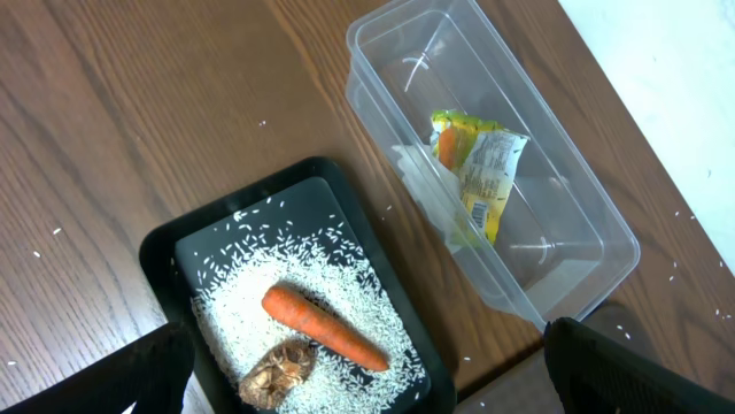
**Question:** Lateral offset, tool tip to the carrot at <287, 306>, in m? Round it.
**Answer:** left by 0.07 metres

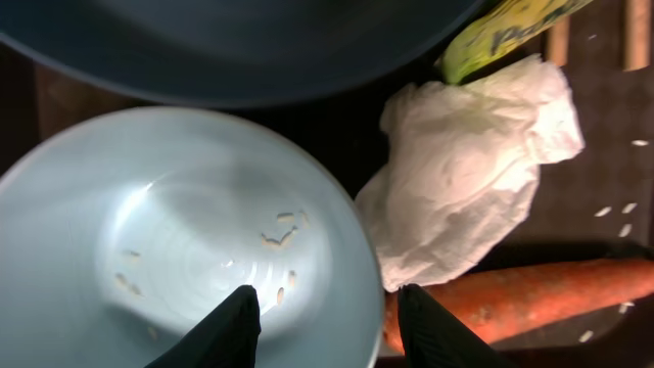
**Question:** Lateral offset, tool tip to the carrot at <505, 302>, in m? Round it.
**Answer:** right by 0.08 metres

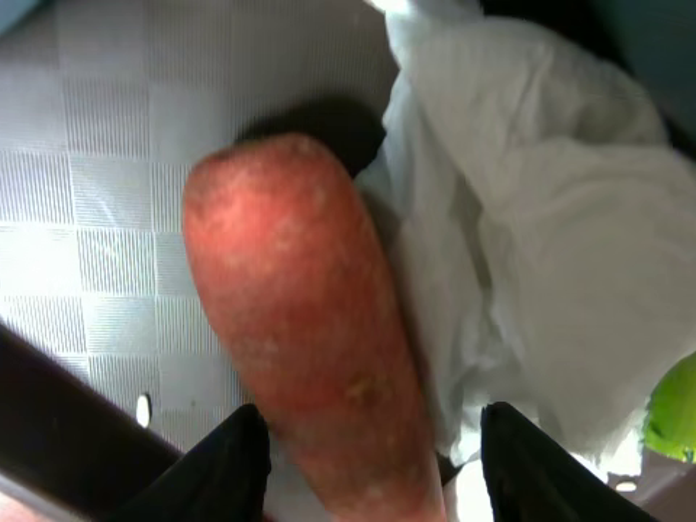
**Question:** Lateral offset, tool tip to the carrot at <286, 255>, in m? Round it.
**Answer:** left by 0.01 metres

